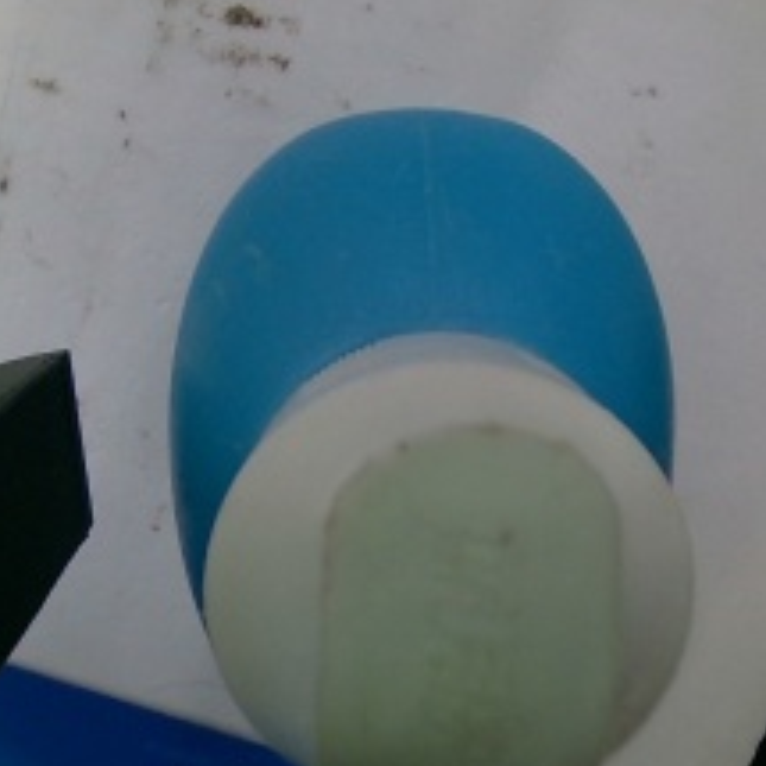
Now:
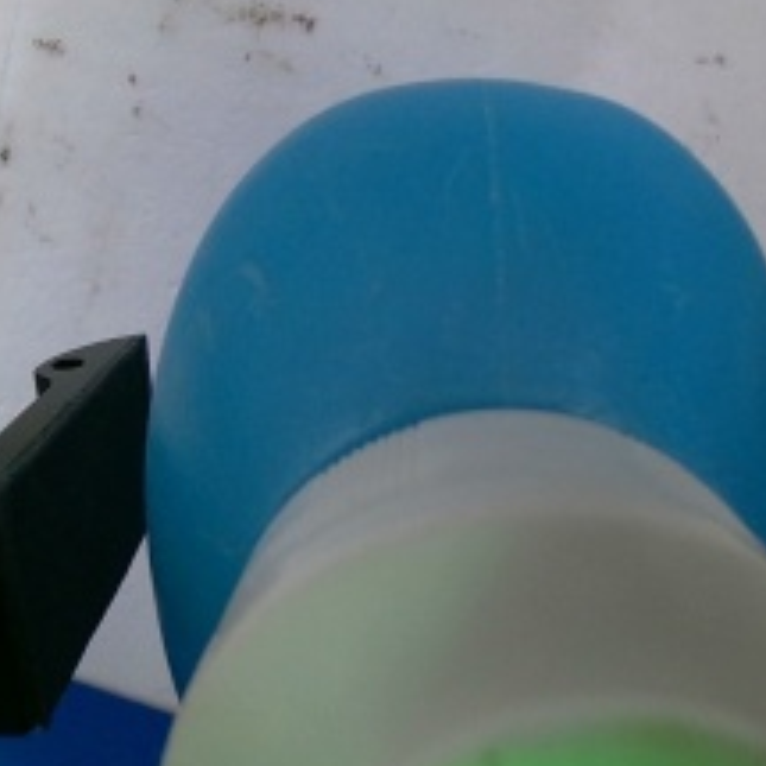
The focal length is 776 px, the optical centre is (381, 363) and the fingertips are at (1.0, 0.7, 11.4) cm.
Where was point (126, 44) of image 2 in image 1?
[117, 83]
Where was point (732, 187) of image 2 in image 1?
[668, 204]
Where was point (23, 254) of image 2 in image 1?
[20, 277]
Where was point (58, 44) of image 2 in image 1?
[54, 84]
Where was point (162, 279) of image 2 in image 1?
[149, 297]
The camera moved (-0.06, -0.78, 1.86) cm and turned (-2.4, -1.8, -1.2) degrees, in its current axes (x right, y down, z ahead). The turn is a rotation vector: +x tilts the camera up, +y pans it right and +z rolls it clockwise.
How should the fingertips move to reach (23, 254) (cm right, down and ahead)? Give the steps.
In image 1: (20, 277)
Lens distortion: small
With the camera's turn undone = (20, 277) rotated by (2.4, 1.8, 1.2) degrees = (49, 238)
Shift in x = 49 - 23 = 26 px
Pixels from centre = 49 - 381 = -332 px
Depth = (focal length * move right - pixels from centre * move ahead) / shift = (776 * (-0.06) - (-332) * 1.86) / 26 = (-46.56 - (-617.52)) / 26 = 570.96 / 26 = 22.0 cm
Right of the camera = (x - centre x) * depth / focal length = (23 - 381) * 22.0 / 776 = -10.1 cm
Down from the camera = (y - centre y) * depth / focal length = (254 - 363) * 22.0 / 776 = -3.1 cm
From the fingertips = (right, down, depth) - fingertips = (-10.1, -3.1, 22.0) - (1.0, 0.7, 11.4) = (-11.1, -3.8, 10.6) cm
Would closing now pinch that exact spot? no
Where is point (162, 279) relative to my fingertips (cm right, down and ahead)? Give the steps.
In image 1: (149, 297)
Lens distortion: small
With the camera's turn undone = (149, 297) rotated by (2.4, 1.8, 1.2) degrees = (176, 260)
Shift in y = 260 - 279 = -19 px
Pixels from centre = 260 - 363 = -103 px
Depth = (focal length * move down - pixels from centre * move ahead) / shift = (776 * (-0.78) - (-103) * 1.86) / (-19) = (-605.28 - (-191.58)) / (-19) = -413.7 / (-19) = 21.8 cm
Right of the camera = (x - centre x) * depth / focal length = (162 - 381) * 21.8 / 776 = -6.2 cm
Down from the camera = (y - centre y) * depth / focal length = (279 - 363) * 21.8 / 776 = -2.4 cm
From the fingertips = (right, down, depth) - fingertips = (-6.2, -2.4, 21.8) - (1.0, 0.7, 11.4) = (-7.2, -3.1, 10.4) cm
Would closing now pinch that exact spot? no
